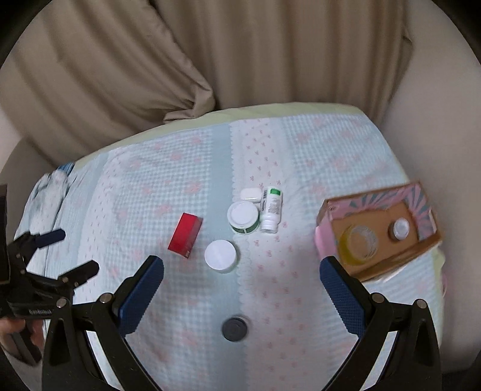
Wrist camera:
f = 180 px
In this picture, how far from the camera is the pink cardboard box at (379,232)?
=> 377 millimetres
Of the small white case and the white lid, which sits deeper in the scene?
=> The small white case
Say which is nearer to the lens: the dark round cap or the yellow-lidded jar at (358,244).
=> The dark round cap
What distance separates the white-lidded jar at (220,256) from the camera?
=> 379 millimetres
